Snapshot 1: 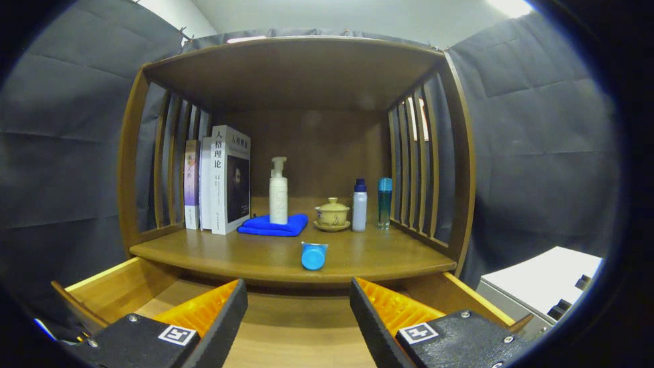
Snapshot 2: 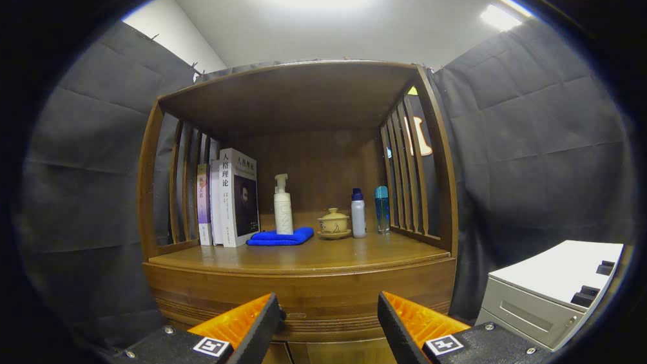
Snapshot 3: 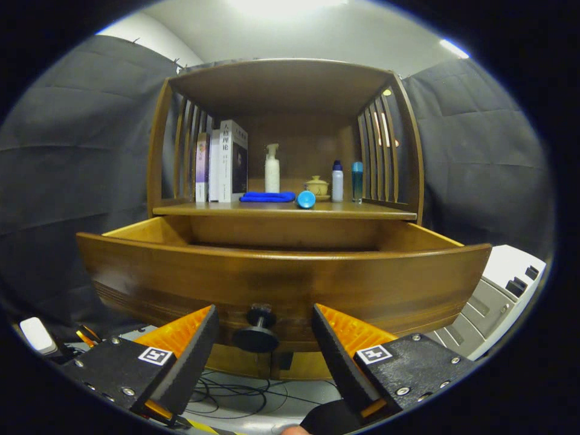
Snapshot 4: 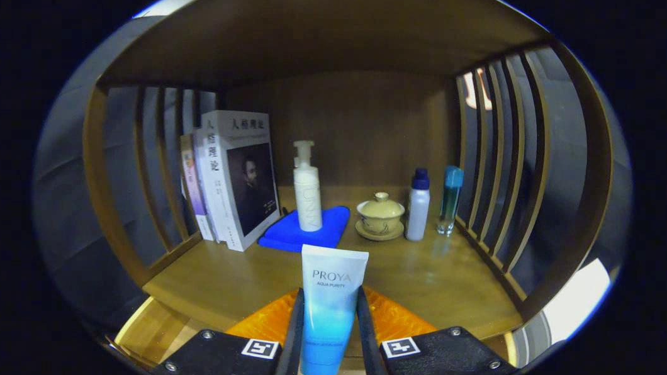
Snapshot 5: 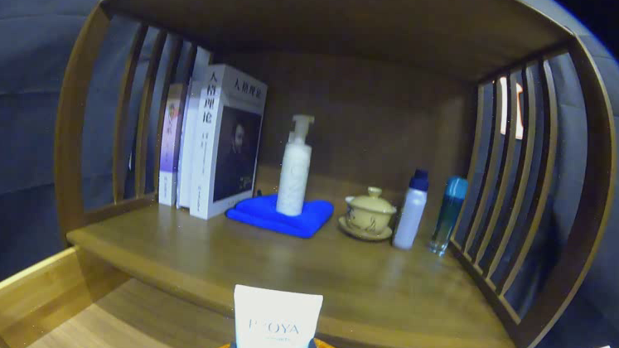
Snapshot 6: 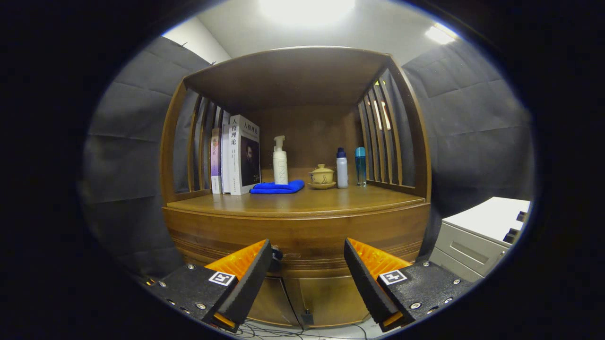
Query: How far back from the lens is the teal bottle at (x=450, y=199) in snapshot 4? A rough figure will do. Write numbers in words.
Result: Three hundred twenty-six millimetres
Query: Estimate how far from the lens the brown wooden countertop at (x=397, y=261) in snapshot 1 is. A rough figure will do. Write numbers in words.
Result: Three hundred one millimetres
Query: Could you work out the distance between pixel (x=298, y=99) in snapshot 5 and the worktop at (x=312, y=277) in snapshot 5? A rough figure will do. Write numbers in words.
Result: Three hundred ninety-one millimetres
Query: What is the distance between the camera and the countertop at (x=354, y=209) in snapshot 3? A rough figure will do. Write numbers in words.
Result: Three hundred sixty-five millimetres
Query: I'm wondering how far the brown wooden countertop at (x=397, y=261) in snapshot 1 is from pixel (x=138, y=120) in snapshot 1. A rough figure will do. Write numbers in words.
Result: Five hundred eight millimetres
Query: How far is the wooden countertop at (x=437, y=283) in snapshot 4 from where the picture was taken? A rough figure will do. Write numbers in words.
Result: Two hundred twenty millimetres
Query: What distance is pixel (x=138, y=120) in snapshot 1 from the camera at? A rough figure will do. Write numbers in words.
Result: Two hundred sixty millimetres
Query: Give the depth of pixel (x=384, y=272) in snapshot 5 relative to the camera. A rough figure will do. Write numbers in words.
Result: Two hundred ninety-seven millimetres
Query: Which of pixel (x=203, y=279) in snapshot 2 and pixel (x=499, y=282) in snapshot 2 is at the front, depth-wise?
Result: Pixel (x=203, y=279) in snapshot 2
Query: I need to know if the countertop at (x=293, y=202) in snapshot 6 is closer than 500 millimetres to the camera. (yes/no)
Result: Yes
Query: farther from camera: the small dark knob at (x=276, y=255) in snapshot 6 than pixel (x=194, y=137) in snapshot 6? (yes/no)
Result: No
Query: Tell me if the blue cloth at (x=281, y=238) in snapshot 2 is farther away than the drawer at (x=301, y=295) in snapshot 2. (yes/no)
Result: Yes
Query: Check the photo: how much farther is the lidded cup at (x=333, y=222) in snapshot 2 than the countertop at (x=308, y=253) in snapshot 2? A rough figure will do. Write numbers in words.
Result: One hundred thirty-three millimetres
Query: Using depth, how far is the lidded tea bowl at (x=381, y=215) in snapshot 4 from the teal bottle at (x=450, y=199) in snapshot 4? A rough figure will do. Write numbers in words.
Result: One hundred thirty-seven millimetres
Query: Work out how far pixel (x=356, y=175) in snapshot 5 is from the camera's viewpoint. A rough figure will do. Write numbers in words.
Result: Five hundred twelve millimetres
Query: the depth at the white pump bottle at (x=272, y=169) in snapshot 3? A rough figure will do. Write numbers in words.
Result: Five hundred seventy-four millimetres
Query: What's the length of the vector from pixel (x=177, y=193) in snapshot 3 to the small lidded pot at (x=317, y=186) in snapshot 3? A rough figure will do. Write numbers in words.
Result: Three hundred eighty millimetres
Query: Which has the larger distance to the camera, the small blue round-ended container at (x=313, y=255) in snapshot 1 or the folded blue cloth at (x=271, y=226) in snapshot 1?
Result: The folded blue cloth
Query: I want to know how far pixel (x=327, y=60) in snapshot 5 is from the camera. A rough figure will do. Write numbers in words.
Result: Five hundred one millimetres
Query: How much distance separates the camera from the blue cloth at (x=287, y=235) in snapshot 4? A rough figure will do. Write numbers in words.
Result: Three hundred thirty-eight millimetres
